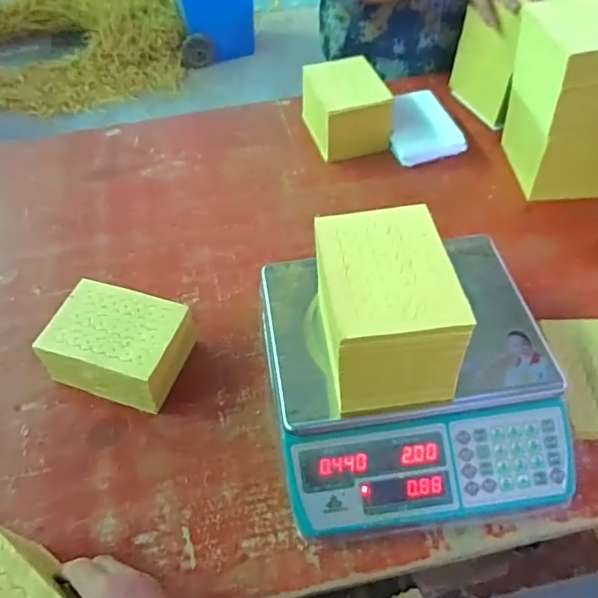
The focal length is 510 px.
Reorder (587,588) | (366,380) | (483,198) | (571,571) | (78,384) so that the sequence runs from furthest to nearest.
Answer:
(587,588) > (571,571) > (483,198) > (78,384) > (366,380)

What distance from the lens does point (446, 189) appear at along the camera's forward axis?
2.859ft

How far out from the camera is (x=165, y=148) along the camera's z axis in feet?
3.169

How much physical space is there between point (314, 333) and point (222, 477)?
0.200m

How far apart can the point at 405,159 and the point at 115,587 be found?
766mm

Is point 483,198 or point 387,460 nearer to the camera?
point 387,460

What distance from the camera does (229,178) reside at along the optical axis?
0.906m

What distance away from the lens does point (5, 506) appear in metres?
0.568

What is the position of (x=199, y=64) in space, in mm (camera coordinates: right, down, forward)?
(-515, -1196, 2632)

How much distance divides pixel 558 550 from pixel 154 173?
1.027 metres

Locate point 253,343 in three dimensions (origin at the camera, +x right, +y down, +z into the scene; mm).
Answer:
(-63, 61, 693)

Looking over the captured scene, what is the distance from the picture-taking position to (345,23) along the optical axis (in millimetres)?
1138

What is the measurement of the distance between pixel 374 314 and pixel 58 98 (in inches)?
102.25

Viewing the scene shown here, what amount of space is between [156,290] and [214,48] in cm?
228.3

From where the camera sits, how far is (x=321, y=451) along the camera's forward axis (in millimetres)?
525

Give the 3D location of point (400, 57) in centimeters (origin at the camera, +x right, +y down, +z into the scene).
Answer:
(21.8, -52.4, 113.4)

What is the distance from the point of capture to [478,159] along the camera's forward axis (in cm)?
91.9

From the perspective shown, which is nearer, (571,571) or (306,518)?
(306,518)

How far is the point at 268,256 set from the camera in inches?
31.44

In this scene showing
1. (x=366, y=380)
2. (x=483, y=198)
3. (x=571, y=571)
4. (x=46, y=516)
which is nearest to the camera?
(x=366, y=380)

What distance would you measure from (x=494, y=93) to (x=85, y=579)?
969mm

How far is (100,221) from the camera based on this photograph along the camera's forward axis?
0.843 m

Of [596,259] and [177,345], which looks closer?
[177,345]
